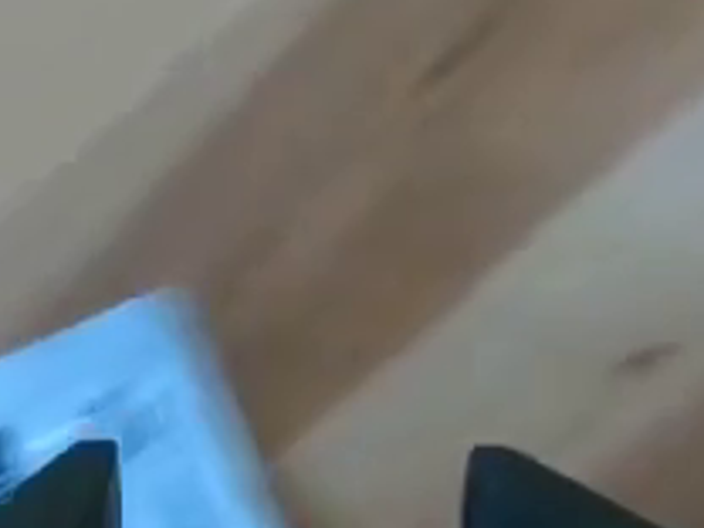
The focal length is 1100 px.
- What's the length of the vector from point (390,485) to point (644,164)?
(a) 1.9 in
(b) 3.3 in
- (a) 1.9 in
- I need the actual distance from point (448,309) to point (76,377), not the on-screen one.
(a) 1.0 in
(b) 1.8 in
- (b) 1.8 in
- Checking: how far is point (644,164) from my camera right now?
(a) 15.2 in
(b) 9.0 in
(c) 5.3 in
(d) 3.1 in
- (c) 5.3 in
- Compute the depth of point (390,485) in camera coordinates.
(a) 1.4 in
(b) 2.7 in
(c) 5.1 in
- (c) 5.1 in
